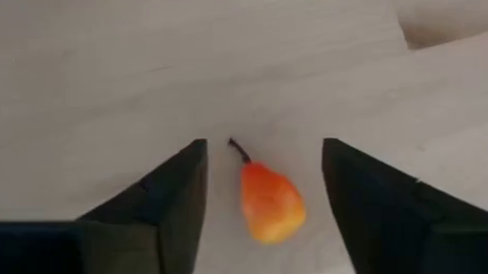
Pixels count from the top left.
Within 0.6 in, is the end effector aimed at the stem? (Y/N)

N

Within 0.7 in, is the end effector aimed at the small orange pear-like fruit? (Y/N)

N

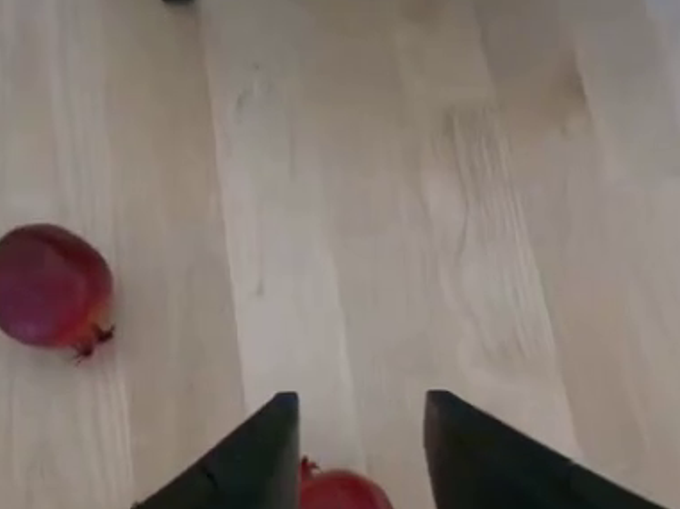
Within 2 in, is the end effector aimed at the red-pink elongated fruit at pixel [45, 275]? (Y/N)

N

